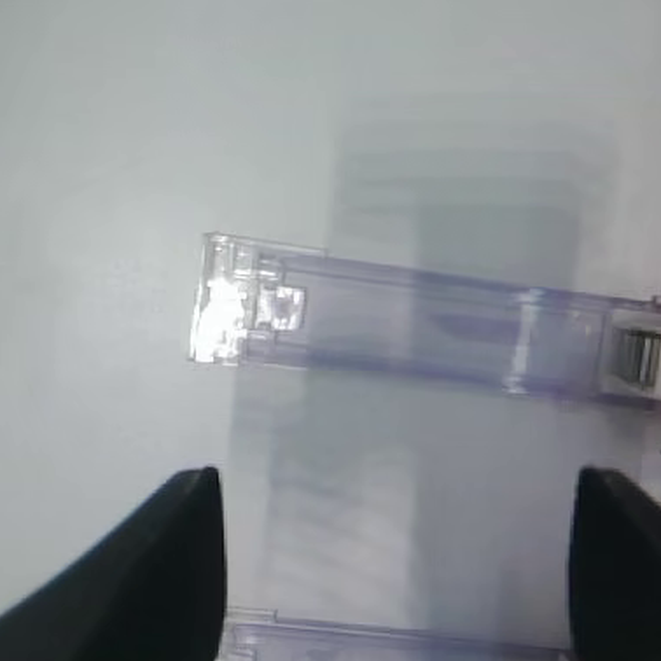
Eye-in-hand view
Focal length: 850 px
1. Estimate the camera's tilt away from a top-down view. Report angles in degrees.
6 degrees
